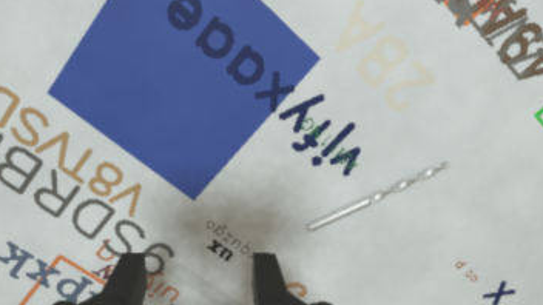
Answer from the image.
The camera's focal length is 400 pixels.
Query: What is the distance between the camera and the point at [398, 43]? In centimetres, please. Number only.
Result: 20.4
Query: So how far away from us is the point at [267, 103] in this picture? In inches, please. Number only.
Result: 8.1
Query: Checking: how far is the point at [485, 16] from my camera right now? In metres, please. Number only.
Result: 0.205
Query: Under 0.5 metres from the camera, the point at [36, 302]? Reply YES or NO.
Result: YES
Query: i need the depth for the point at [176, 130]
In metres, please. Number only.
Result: 0.203
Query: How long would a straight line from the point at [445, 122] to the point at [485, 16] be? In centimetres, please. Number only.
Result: 5.0
